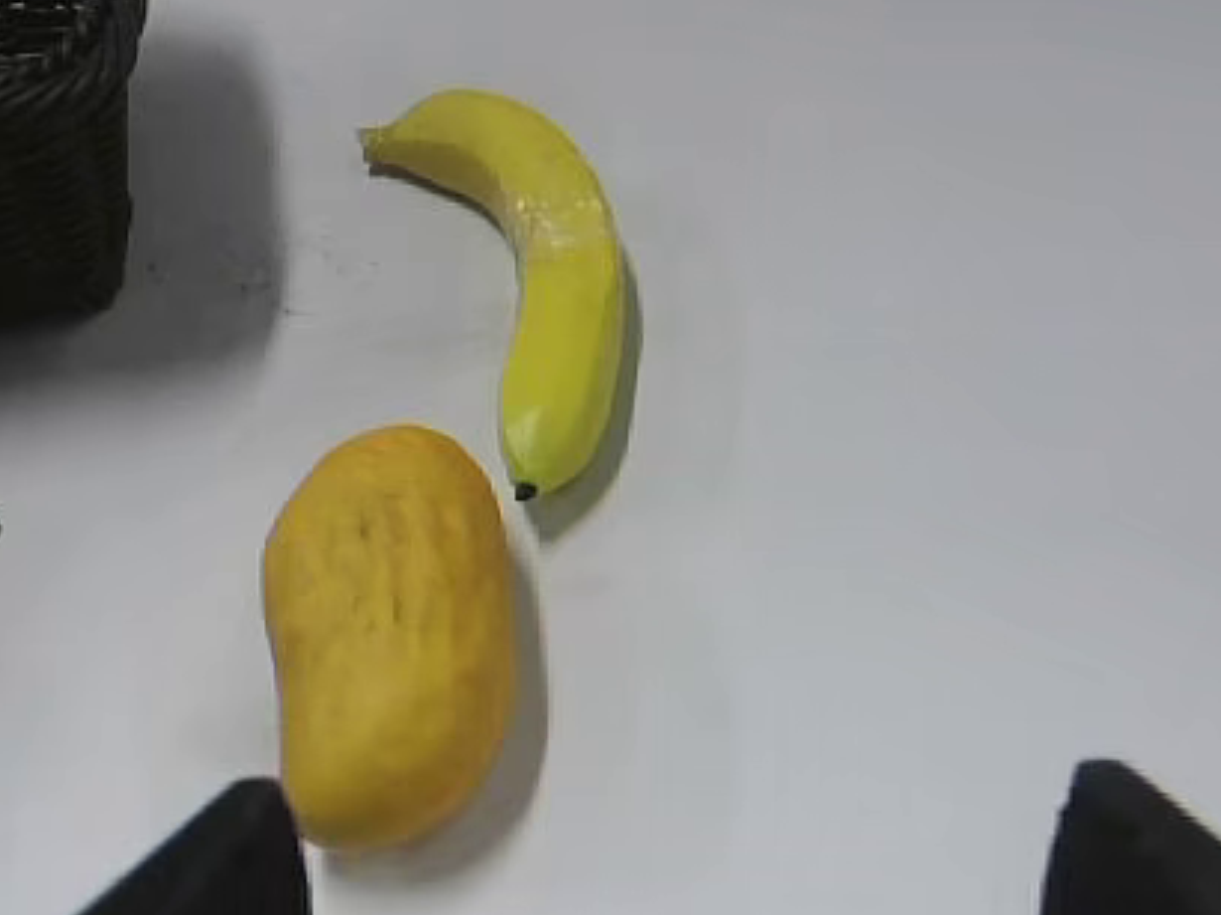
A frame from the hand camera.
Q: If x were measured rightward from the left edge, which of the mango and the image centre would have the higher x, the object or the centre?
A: The centre
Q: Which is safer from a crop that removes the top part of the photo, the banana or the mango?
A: The mango
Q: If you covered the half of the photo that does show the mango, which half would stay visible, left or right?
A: Right
